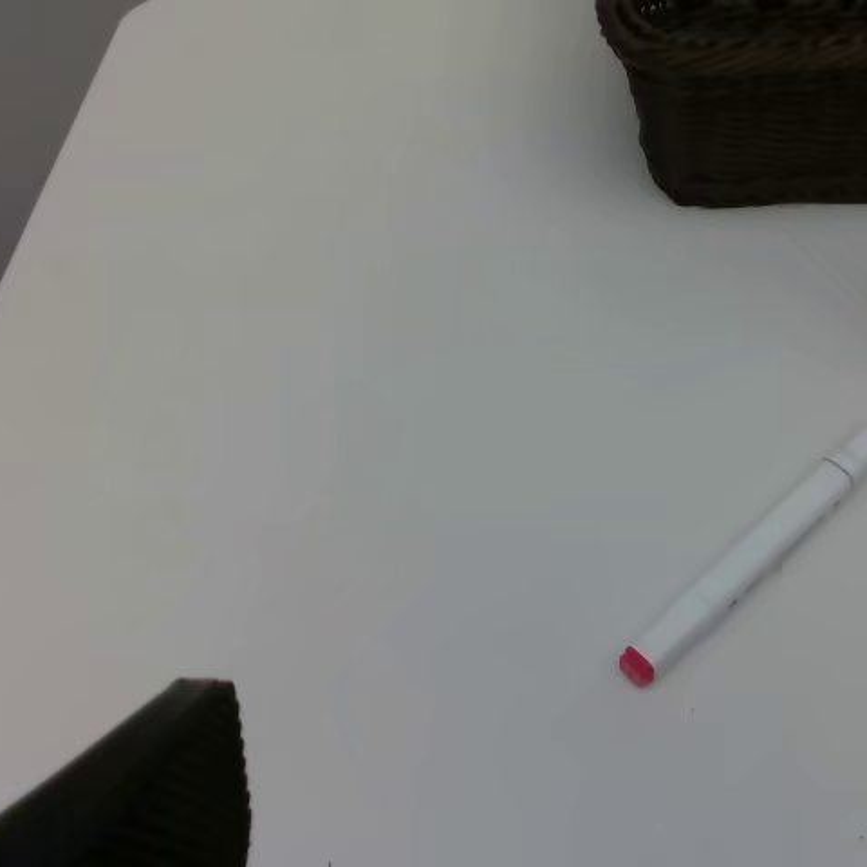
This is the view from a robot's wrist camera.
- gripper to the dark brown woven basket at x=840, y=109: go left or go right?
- Right.
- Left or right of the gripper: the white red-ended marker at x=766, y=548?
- Right.
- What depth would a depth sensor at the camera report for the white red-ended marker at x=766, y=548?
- 38.4 centimeters.
